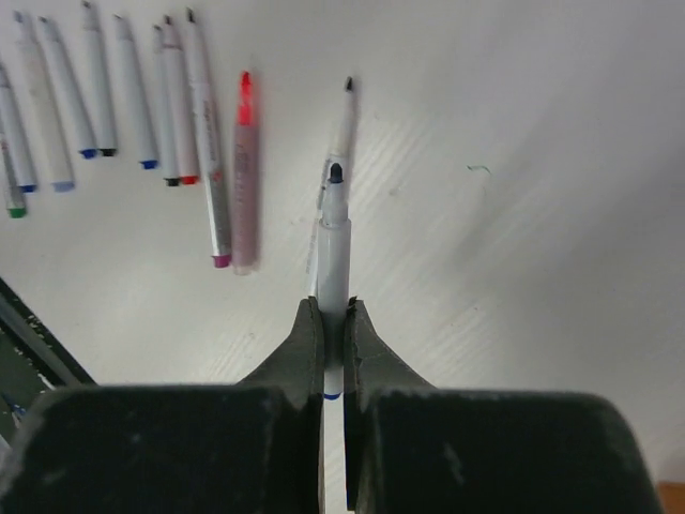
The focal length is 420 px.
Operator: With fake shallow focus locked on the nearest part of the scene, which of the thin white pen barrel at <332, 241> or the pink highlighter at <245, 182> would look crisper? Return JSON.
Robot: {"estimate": "the thin white pen barrel"}
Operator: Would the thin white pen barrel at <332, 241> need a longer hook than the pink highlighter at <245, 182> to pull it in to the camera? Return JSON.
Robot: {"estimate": "no"}
